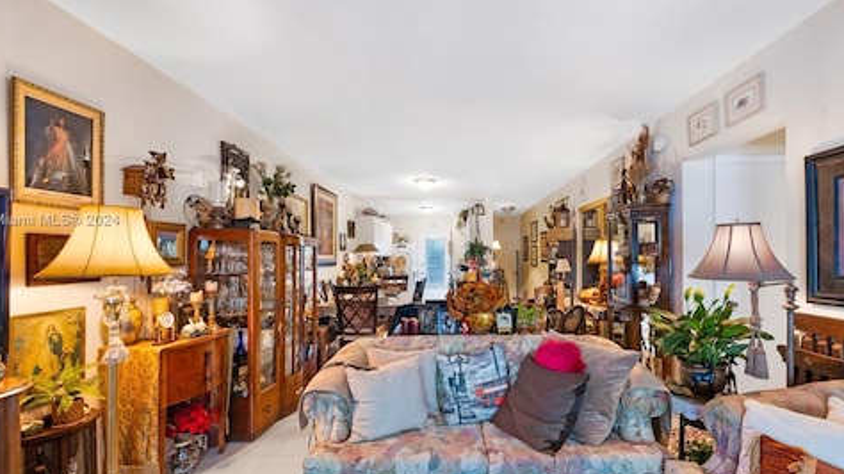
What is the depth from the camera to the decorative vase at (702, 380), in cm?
216.2
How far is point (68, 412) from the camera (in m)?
2.06
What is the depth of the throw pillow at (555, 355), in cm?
244.9
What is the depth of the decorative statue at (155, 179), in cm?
273.6
